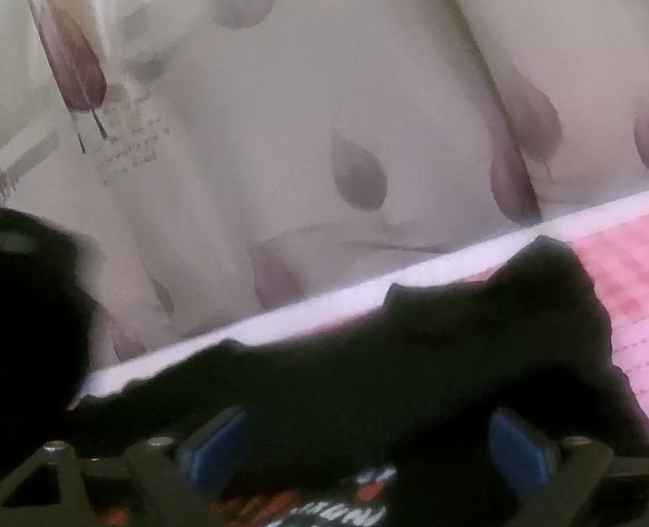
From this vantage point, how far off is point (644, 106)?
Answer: Point (644, 106) has a depth from the camera of 38.1 centimetres.
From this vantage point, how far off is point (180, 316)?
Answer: Point (180, 316) has a depth from the camera of 57.1 centimetres.
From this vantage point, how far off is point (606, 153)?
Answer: Point (606, 153) has a depth from the camera of 39.7 centimetres.
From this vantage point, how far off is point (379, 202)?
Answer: Point (379, 202) has a depth from the camera of 48.9 centimetres.
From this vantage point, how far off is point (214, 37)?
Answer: Point (214, 37) has a depth from the camera of 46.3 centimetres.
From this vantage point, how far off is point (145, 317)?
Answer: Point (145, 317) has a depth from the camera of 60.1 centimetres.
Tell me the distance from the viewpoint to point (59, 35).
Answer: From the lens, point (59, 35) is about 43.4 centimetres away.
